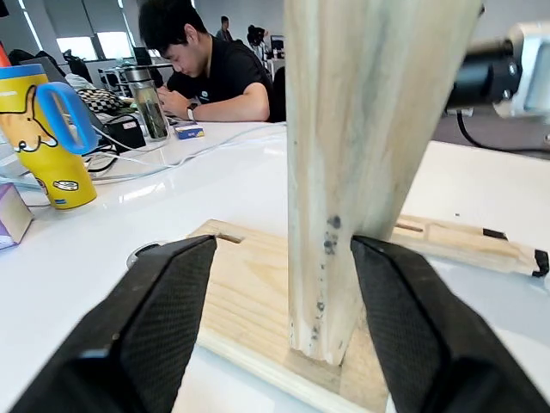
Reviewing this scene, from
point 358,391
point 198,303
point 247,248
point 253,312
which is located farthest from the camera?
point 247,248

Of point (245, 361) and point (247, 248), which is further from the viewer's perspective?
point (247, 248)

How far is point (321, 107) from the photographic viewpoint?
79 millimetres

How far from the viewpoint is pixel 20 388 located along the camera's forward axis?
19.4 centimetres

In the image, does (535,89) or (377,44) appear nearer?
(377,44)

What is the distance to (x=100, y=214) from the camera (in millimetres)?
415

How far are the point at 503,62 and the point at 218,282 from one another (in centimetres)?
27.6

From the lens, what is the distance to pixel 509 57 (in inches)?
6.89

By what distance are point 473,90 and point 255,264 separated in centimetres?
22.5

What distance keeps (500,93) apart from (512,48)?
2.9 centimetres

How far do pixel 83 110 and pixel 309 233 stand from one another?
1.419 feet

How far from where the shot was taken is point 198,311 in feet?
0.280

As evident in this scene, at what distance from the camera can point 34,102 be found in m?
0.360

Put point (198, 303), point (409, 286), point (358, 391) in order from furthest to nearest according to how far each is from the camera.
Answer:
point (358, 391) > point (198, 303) > point (409, 286)

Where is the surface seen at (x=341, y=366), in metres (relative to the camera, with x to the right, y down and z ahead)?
(0.041, 0.094, 0.175)

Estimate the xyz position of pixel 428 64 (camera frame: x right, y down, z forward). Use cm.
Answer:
(3.9, -4.3, 6.9)

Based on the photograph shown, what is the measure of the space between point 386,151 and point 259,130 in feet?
2.582

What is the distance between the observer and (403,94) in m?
0.073

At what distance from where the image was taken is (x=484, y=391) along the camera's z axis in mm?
45

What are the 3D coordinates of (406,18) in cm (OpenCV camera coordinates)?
(3.1, -5.0, 6.3)

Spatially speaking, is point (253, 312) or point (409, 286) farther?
point (253, 312)

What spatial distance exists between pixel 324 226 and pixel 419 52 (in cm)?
6.0

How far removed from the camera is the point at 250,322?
20.8 centimetres
